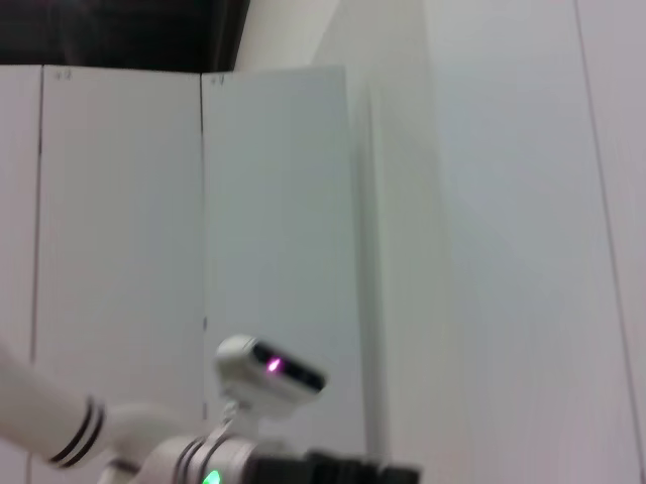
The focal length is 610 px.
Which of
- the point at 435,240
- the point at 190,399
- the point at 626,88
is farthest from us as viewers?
the point at 190,399

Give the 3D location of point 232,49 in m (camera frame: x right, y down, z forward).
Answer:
(-0.529, -1.056, 3.339)

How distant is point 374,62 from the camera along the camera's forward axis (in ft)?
4.40

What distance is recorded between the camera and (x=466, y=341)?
0.97 metres

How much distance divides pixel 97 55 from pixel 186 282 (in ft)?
8.98

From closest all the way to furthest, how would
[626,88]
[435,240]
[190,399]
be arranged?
[626,88], [435,240], [190,399]

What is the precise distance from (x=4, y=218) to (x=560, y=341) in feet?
4.00

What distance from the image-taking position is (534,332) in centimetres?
81.0

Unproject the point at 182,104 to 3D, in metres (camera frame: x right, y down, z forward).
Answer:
(-0.359, -0.339, 1.491)

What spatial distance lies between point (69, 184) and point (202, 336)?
1.550 feet

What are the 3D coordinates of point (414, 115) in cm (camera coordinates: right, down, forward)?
(15.8, -24.2, 114.9)

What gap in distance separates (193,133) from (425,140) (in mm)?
630

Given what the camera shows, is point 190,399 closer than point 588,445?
No

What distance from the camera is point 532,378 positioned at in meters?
0.81

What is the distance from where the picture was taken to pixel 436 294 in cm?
106.8

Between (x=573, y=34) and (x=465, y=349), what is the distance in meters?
0.48

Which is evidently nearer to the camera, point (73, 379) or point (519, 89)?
point (519, 89)

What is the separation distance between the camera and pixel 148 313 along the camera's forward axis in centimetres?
141.5

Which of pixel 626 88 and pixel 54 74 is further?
pixel 54 74

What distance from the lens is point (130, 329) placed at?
140.6 cm

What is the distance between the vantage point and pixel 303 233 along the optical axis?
56.26 inches

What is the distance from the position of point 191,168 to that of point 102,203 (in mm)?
219

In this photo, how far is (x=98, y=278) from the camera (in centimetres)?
141.3
